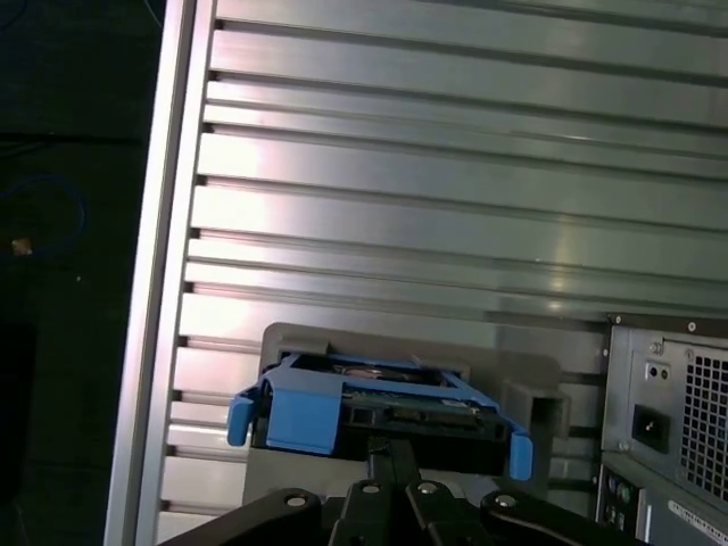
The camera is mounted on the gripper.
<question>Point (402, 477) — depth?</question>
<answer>122 mm.</answer>
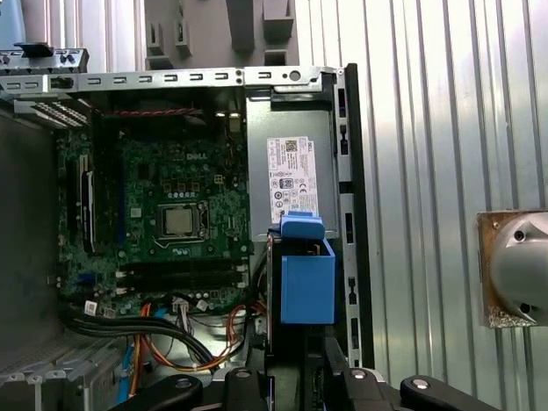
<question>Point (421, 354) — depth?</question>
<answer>468 mm.</answer>
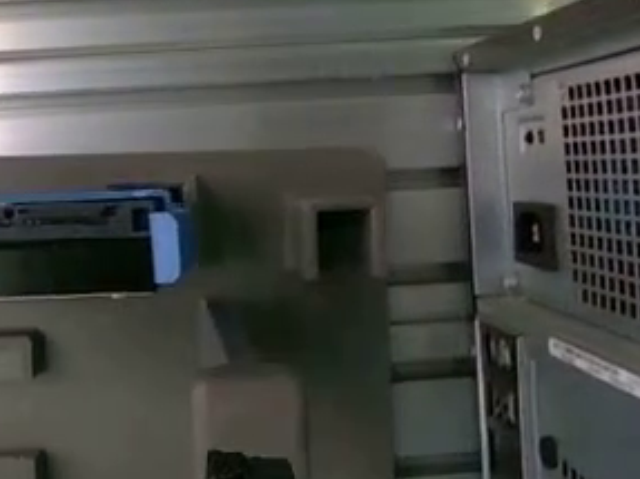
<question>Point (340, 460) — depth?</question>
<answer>374 mm.</answer>
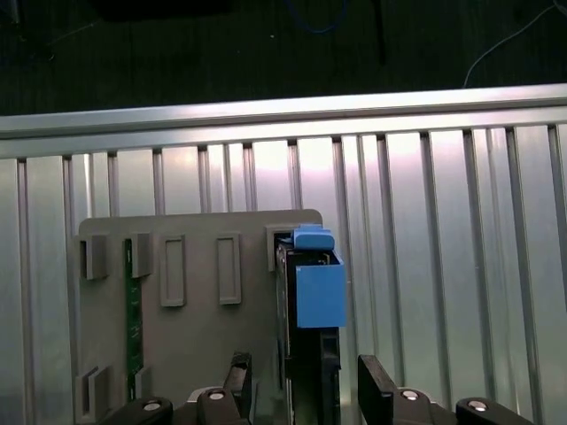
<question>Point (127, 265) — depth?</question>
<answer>270 mm.</answer>
